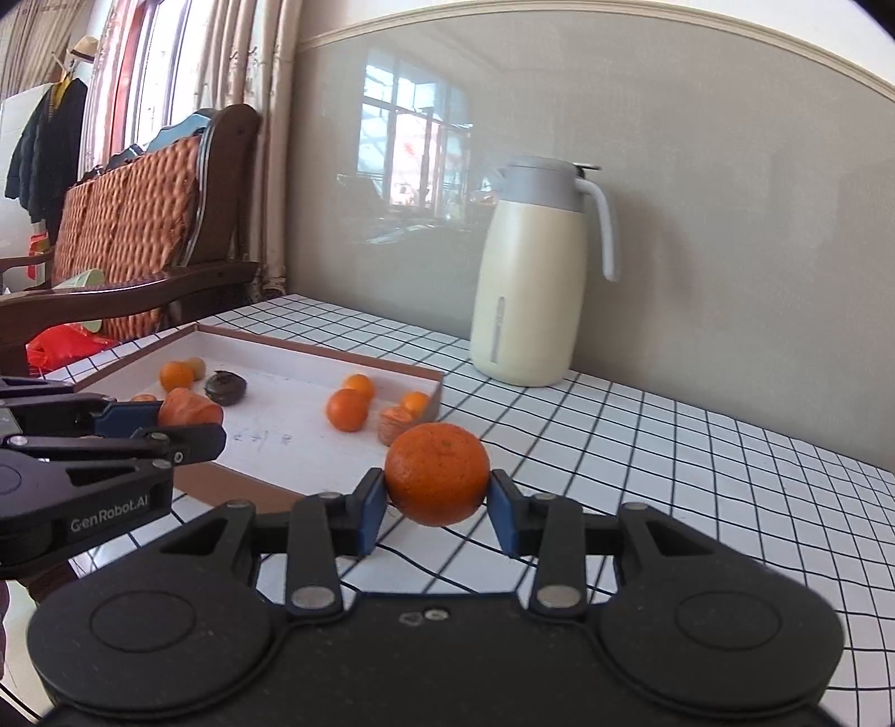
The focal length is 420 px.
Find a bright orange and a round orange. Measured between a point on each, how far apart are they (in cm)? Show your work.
Bright orange: pixel (175, 374), depth: about 38.6 cm
Round orange: pixel (436, 465), depth: about 13.7 cm
Difference in the image plane: about 28.4 cm
Depth difference = 38.6 - 13.7 = 24.9 cm
Straight-line distance = sqrt(difference in the image plane^2 + depth difference^2) = sqrt(28.4^2 + 24.9^2) = 37.8 cm
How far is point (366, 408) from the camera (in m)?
0.382
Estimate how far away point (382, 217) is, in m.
0.699
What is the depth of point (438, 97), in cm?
57.1
